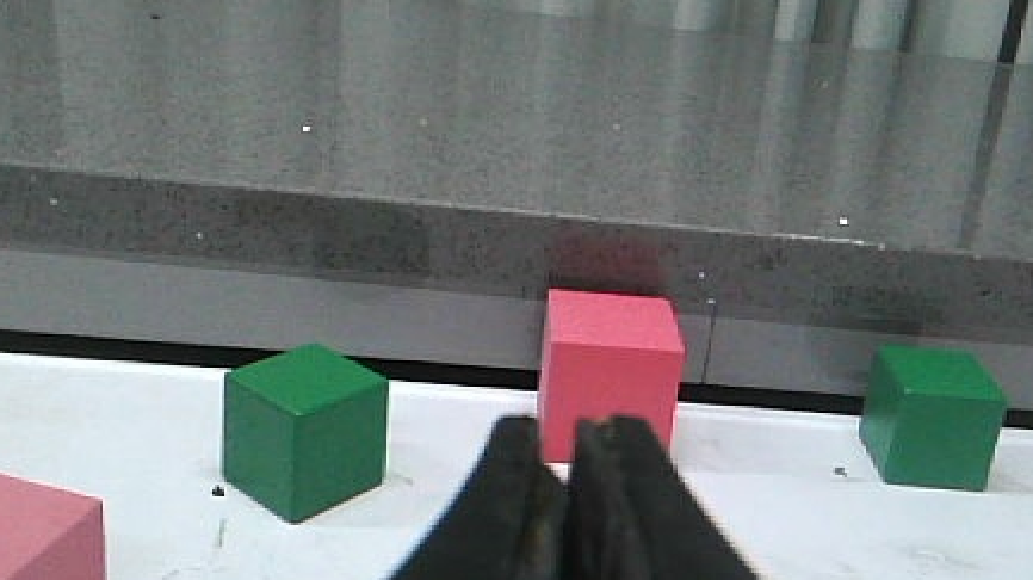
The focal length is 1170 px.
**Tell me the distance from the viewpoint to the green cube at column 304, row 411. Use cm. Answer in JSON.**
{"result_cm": 44.7}

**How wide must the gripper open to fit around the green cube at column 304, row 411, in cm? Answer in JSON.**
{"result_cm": 6.3}

